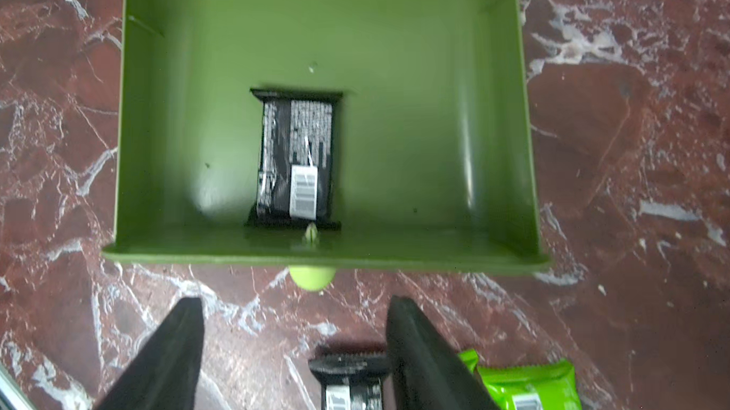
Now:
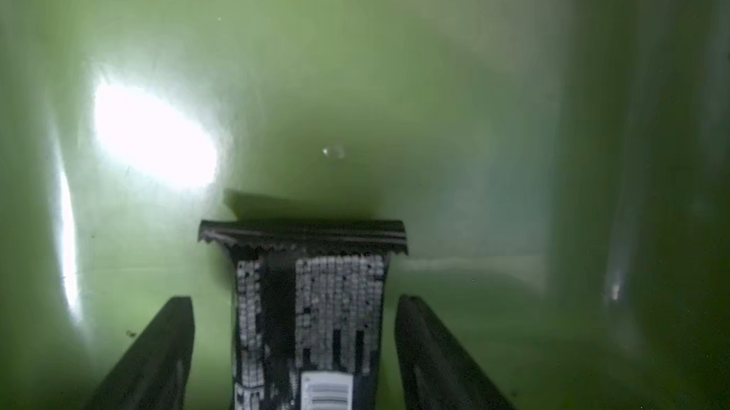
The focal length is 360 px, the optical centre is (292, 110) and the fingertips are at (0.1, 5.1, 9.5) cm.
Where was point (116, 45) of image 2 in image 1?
[220, 26]
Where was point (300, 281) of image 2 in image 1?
[293, 112]
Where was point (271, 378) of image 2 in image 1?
[277, 165]
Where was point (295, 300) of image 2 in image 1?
[290, 122]
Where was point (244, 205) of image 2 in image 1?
[269, 90]
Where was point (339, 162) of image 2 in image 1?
[313, 74]
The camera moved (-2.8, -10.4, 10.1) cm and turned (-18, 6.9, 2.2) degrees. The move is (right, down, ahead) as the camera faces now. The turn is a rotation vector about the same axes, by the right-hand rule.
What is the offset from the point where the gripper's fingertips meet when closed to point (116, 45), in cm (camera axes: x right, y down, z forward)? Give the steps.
In image 1: (220, 26)
Lens distortion: small
Corrected for the turn = (220, 26) rotated by (18, -6.9, -2.2) degrees = (153, -109)
Parallax in y = -109 - 45 = -154 px
Pixels from centre = -109 - 110 = -219 px
Depth = (focal length * move down - pixels from centre * move ahead) / parallax = (360 * (-10.4) - (-219) * 10.1) / (-154) = (-3744 - (-2211.9)) / (-154) = -1532.1 / (-154) = 9.9 cm
Right of the camera = (x - centre x) * depth / focal length = (116 - 292) * 9.9 / 360 = -4.8 cm
Down from the camera = (y - centre y) * depth / focal length = (45 - 110) * 9.9 / 360 = -1.8 cm
Offset = (right, down, depth) - fingertips = (-4.8, -1.8, 9.9) - (0.1, 5.1, 9.5) = (-4.9, -6.9, 0.4) cm
Between the fingers? no
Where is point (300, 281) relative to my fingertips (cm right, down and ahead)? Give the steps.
In image 1: (293, 112)
Lens distortion: small
Corrected for the turn = (293, 112) rotated by (18, -6.9, -2.2) degrees = (246, -4)
Parallax in y = -4 - 281 = -285 px
Pixels from centre = -4 - 110 = -114 px
Depth = (focal length * move down - pixels from centre * move ahead) / parallax = (360 * (-10.4) - (-114) * 10.1) / (-285) = (-3744 - (-1151.4)) / (-285) = -2592.6 / (-285) = 9.1 cm
Right of the camera ≈ 0.2 cm
Down from the camera ≈ 4.0 cm
Offset = (right, down, depth) - fingertips = (0.2, 4.0, 9.1) - (0.1, 5.1, 9.5) = (0.1, -1.1, -0.4) cm
Between the fingers? maybe
